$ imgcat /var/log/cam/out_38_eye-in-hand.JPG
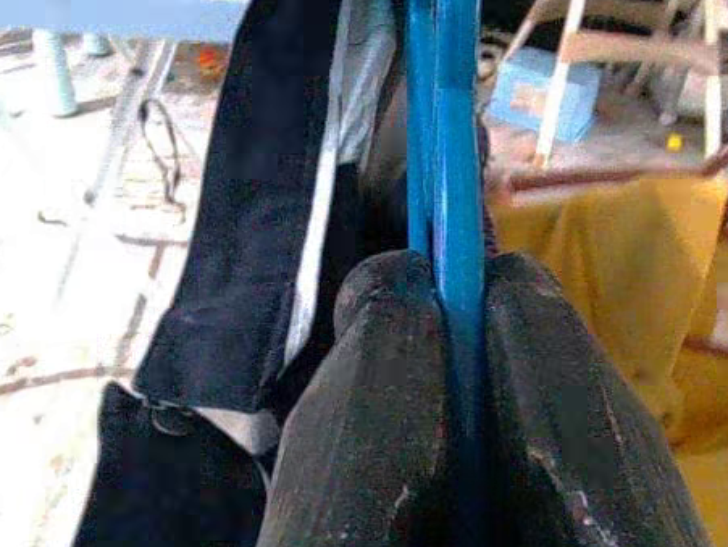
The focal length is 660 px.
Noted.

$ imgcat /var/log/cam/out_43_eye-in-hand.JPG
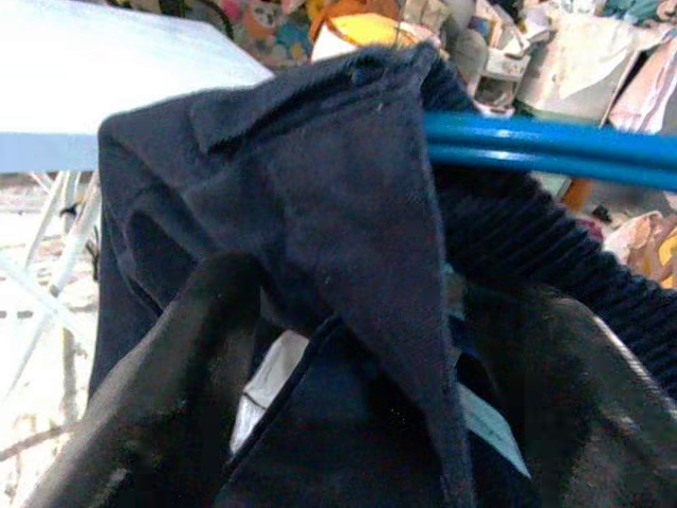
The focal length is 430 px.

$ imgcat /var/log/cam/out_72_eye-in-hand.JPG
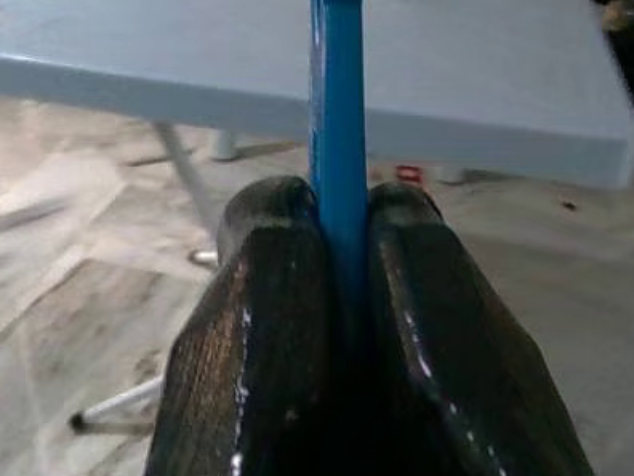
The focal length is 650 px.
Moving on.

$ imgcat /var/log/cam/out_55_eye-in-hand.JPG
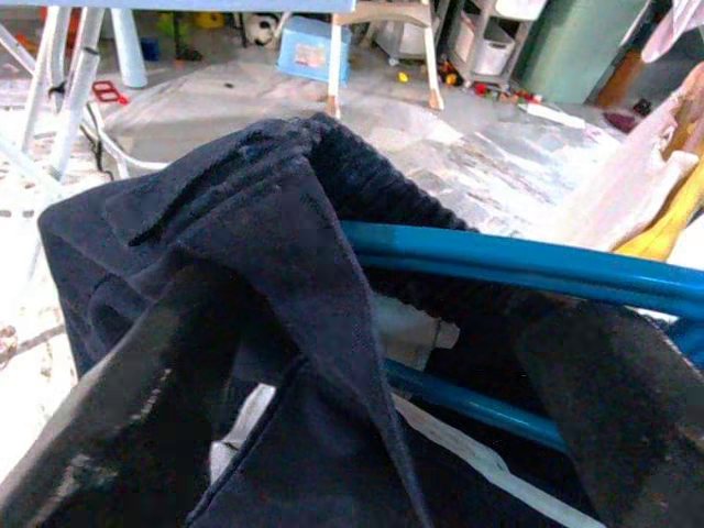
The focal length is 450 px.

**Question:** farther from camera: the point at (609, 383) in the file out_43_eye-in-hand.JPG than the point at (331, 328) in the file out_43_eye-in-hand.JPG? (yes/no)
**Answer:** no

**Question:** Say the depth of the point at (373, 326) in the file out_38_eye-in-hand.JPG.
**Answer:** 7.3 centimeters

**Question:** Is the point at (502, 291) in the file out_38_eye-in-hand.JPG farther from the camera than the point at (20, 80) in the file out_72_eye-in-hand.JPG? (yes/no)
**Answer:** no

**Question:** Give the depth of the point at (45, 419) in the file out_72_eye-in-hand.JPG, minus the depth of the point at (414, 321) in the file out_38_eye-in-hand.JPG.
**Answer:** 102.0 centimeters

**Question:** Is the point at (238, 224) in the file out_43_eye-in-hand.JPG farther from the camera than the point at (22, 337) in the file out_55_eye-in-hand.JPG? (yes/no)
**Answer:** no

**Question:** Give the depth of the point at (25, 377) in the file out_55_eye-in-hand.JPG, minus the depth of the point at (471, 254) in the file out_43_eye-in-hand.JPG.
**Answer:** 75.1 centimeters

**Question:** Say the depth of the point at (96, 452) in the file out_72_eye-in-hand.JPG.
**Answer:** 104.9 centimeters

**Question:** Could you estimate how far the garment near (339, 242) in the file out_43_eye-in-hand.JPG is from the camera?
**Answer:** 8.6 centimeters

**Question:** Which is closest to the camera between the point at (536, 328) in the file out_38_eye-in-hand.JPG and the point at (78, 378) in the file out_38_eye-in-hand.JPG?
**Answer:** the point at (536, 328) in the file out_38_eye-in-hand.JPG

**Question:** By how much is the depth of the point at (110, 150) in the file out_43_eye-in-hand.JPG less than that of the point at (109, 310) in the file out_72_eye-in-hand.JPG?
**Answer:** 120.2 centimeters

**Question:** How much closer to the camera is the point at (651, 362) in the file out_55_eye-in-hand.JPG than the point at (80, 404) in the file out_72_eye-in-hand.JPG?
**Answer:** 105.5 centimeters

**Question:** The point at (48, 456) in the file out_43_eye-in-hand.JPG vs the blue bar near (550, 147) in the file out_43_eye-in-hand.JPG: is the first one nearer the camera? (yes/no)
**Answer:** no

